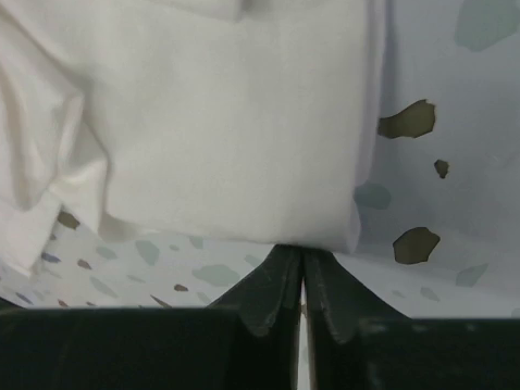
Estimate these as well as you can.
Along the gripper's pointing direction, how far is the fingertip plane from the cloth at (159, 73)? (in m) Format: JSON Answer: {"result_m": 0.021}
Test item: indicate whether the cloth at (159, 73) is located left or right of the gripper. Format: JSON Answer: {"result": "left"}
